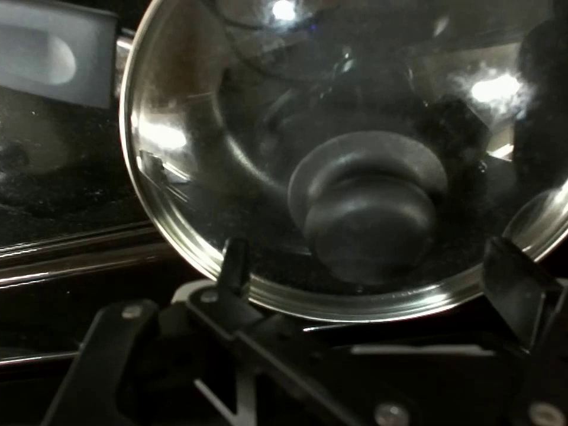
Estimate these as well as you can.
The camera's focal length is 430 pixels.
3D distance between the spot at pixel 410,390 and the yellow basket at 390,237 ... No yellow basket in view
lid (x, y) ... 377,112
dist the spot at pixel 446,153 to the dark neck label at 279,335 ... Not in this picture
